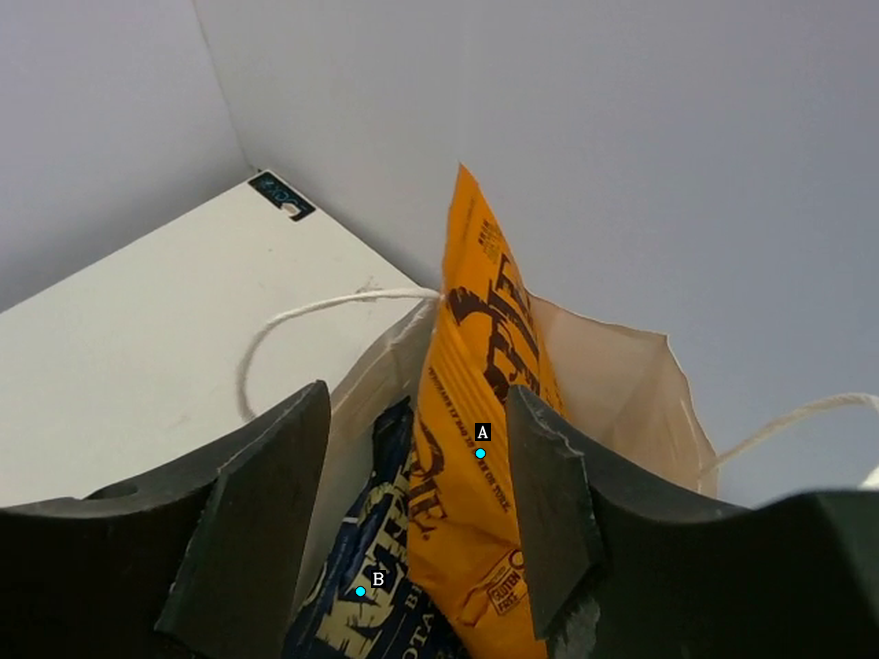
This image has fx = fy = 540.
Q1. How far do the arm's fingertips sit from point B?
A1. 16.6 cm.

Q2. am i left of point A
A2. Yes.

